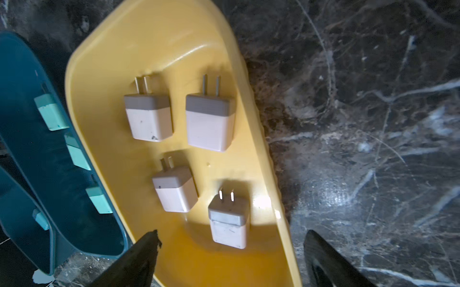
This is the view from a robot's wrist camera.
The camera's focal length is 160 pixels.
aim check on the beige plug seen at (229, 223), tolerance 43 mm No
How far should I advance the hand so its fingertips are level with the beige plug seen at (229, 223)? 2.2 in
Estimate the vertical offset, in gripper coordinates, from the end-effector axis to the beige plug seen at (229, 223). 2.2 in down
